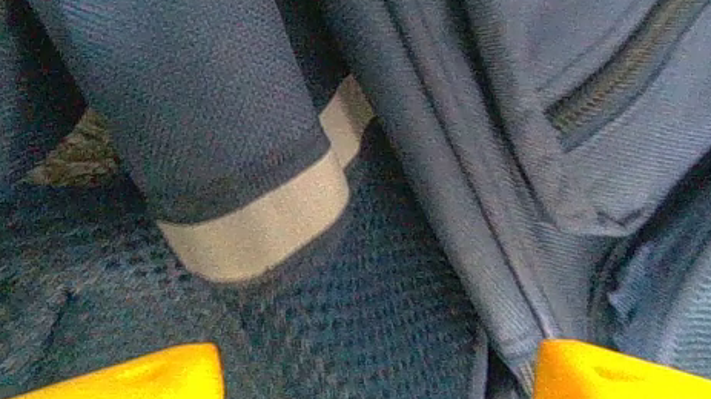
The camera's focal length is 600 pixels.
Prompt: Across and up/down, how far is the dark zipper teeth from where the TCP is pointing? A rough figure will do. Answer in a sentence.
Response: Go 51mm right and 26mm up.

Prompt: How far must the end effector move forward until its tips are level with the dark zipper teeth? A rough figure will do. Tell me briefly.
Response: Still 53mm.

